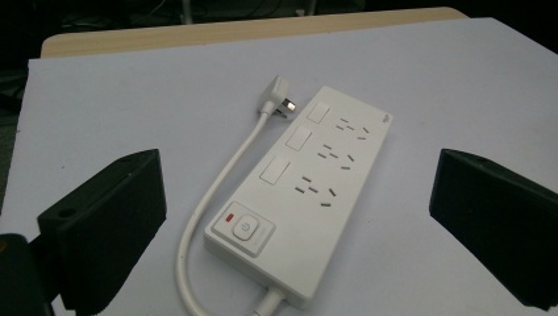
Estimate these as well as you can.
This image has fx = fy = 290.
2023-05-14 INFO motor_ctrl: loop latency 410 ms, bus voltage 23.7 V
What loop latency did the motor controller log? 410 ms
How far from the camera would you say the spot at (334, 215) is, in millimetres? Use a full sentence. Measured from the camera, the spot at (334, 215) is 220 mm away.
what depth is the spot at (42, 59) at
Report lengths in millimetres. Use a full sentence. The depth at the spot at (42, 59) is 328 mm.
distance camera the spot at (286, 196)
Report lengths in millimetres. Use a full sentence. The camera's distance to the spot at (286, 196) comes out to 225 mm.
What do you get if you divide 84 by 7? 12
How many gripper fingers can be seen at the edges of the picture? Two
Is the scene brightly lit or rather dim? Rather dim
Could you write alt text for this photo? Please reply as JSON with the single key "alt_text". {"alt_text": "A white power strip with its cord and plug lying on a pale tabletop between two dark gripper fingers"}
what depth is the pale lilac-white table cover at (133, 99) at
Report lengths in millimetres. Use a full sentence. The pale lilac-white table cover at (133, 99) is at a depth of 306 mm.
